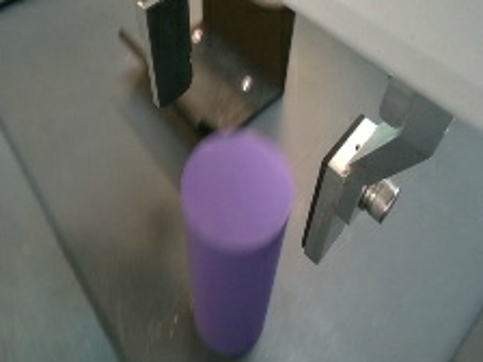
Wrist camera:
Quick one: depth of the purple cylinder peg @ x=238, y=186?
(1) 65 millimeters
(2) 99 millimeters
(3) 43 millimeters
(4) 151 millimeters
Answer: 4
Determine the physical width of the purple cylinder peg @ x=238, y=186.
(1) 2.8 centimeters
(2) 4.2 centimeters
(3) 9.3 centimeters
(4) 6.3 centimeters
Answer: 2
